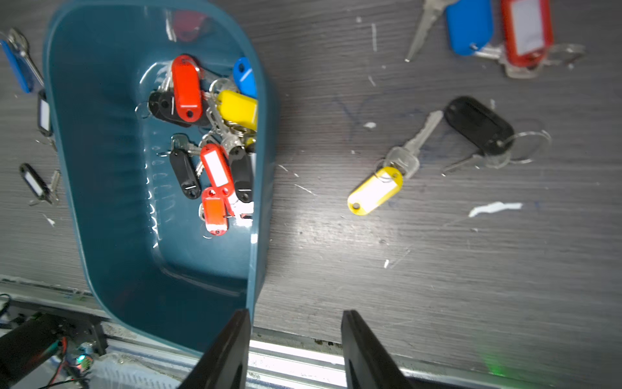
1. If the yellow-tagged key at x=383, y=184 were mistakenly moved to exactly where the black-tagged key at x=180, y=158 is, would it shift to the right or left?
left
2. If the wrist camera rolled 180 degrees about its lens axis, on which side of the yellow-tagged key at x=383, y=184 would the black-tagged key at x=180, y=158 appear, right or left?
right
